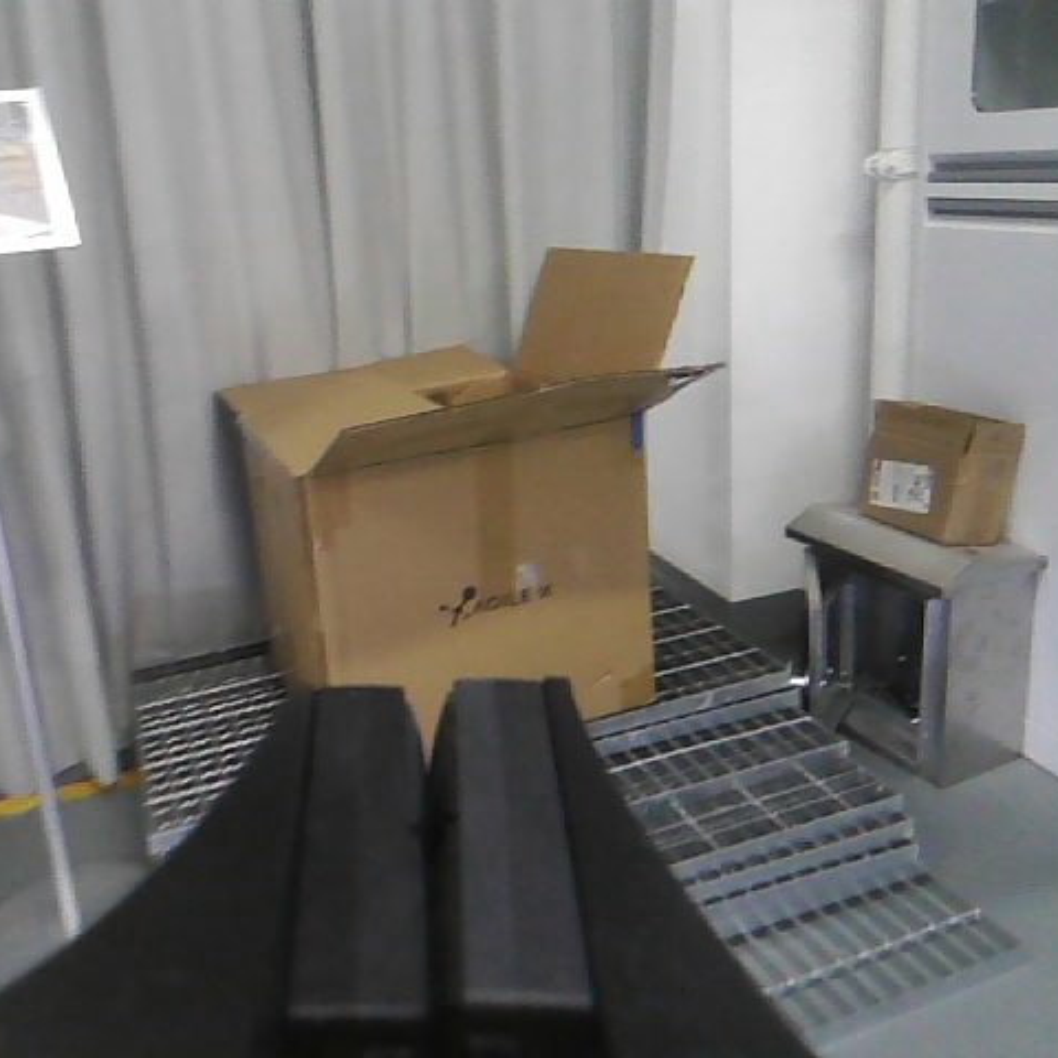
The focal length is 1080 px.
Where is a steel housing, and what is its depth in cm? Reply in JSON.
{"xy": [904, 640], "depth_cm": 175.5}
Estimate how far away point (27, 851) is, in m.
1.77
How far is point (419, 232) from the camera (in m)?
1.99
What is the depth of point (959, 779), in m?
1.77
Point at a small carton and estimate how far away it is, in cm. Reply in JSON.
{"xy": [942, 468], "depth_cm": 171.7}
